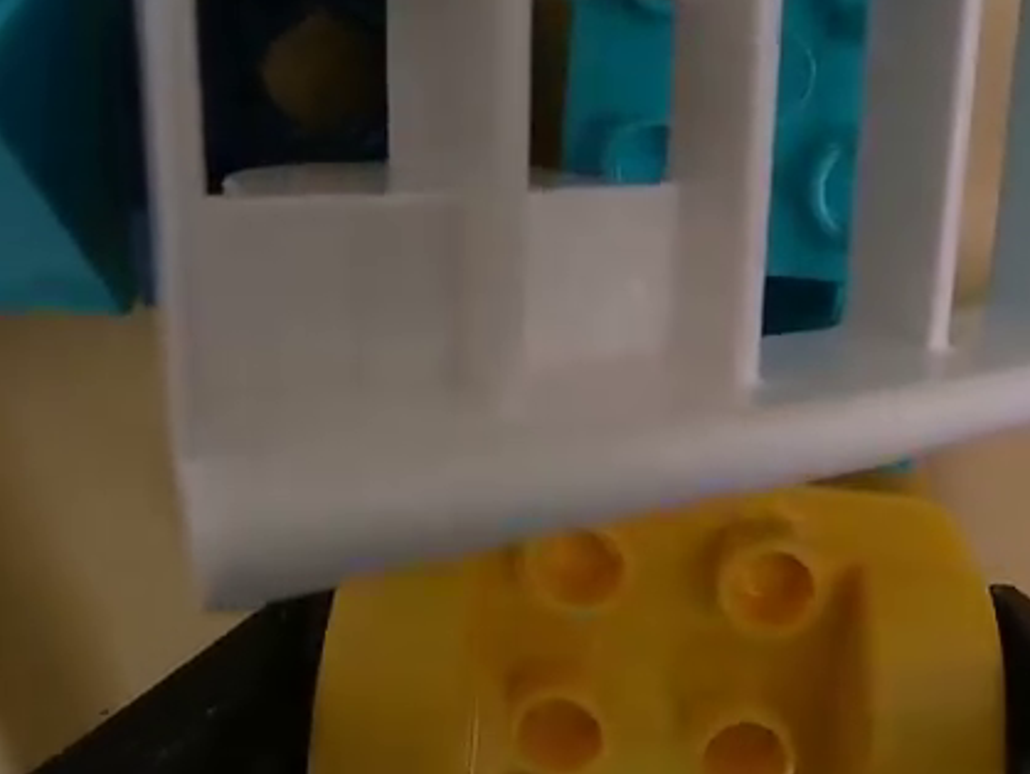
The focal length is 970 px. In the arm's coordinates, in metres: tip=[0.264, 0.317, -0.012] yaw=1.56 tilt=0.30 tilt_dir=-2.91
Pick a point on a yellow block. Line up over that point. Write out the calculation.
Yellow block: at (661, 642)
Spot straight below the gripper: (646, 639)
Offset right in the picture ≈ 0.002 m
Offset up in the picture ≈ 0.010 m
Picture right, in the arm's axes = (cos(yaw), sin(yaw)) = (cos(1.56), sin(1.56)) = (0.011, 1.000)
Picture up, in the arm's axes = (-sin(yaw), cos(yaw)) = (-1.000, 0.011)
Move = offset right · picture right + offset up · picture up = 0.002 · (0.011, 1.000) + 0.010 · (-1.000, 0.011) = (-0.010, 0.002) m
New position = tip + move = (0.264, 0.317) + (-0.010, 0.002) = (0.254, 0.319) m
Distance to move = √((-0.010)² + 0.002²) = 0.010 m
Lined up to begin with (within 0.02 m)? 0.010 < 0.02, so yes
